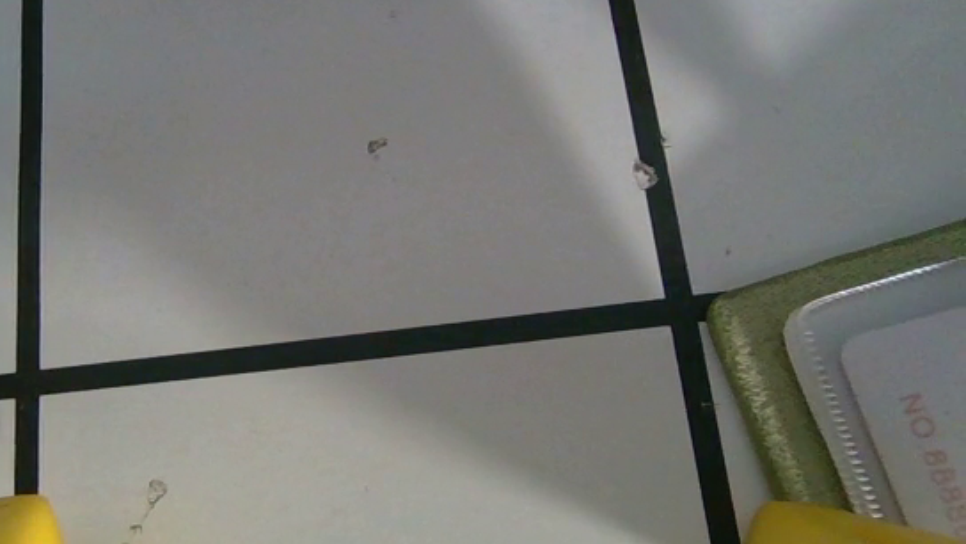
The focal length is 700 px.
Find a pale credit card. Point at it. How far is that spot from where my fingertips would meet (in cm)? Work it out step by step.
Where the fingertips would meet: pixel (404, 533), depth: about 9.4 cm
Pale credit card: pixel (904, 370), depth: about 9.5 cm
Ahead = object depth - fingertip depth = 9.5 - 9.4 = 0.1 cm
Right of the fingertips: about 6.8 cm
Down from the fingertips: about -2.1 cm
Total distance = sqrt(ahead^2 + right^2 + down^2) = sqrt(0.1^2 + 6.8^2 + (-2.1)^2) = 7.1 cm
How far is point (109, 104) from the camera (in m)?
0.12
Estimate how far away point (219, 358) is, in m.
0.11
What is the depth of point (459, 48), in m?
0.11
